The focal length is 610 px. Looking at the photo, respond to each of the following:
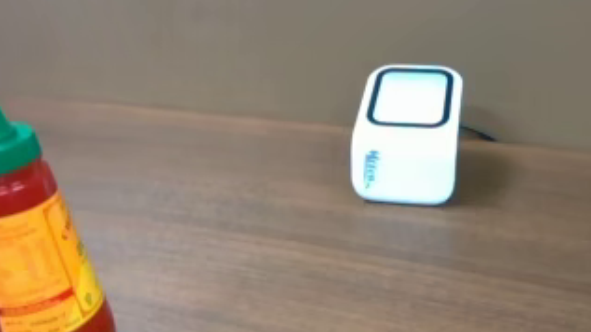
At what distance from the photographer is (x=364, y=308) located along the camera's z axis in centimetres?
40.2

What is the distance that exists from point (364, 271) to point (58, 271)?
8.09 inches

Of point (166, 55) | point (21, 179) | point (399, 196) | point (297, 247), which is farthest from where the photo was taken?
point (166, 55)

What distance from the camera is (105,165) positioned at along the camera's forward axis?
65.6cm

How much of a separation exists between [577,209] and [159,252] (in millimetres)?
343

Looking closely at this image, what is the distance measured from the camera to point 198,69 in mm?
745

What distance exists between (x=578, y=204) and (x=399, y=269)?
18.1 centimetres

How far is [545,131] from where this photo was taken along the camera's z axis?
0.593 m

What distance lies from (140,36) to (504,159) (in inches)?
17.95

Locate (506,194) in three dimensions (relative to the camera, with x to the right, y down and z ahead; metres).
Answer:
(0.188, 0.026, 0.518)

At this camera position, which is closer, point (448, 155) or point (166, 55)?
point (448, 155)

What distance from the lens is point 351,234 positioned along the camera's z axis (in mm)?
488

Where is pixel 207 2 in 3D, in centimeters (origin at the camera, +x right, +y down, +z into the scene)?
(-9.5, -18.4, 69.8)

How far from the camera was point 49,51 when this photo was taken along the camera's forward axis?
835 mm

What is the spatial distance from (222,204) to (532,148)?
312 millimetres

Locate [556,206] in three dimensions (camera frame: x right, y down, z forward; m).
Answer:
(0.224, 0.035, 0.493)

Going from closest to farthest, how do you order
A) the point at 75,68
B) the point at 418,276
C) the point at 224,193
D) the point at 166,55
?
the point at 418,276 → the point at 224,193 → the point at 166,55 → the point at 75,68

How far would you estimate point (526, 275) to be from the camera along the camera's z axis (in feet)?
1.360

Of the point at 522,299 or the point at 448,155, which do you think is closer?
the point at 522,299

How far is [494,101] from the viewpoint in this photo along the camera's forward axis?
602 mm

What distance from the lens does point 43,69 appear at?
2.802ft

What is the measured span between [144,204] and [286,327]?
224mm

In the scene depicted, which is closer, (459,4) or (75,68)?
(459,4)
